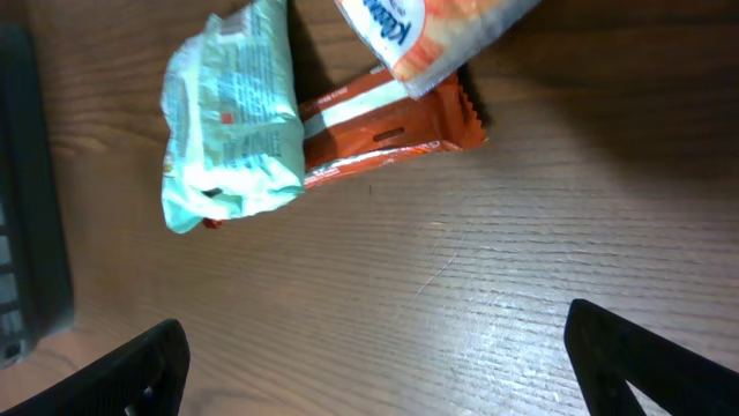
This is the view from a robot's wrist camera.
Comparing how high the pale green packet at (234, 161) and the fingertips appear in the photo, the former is higher.
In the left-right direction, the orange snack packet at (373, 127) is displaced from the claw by 0.003 m to the right.
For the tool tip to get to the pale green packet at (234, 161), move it 0.056 m to the left, 0.023 m up and 0.080 m forward.
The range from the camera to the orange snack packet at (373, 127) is 0.162 m.
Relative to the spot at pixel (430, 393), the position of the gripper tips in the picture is higher.
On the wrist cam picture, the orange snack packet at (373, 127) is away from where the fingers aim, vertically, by 0.035 m up.
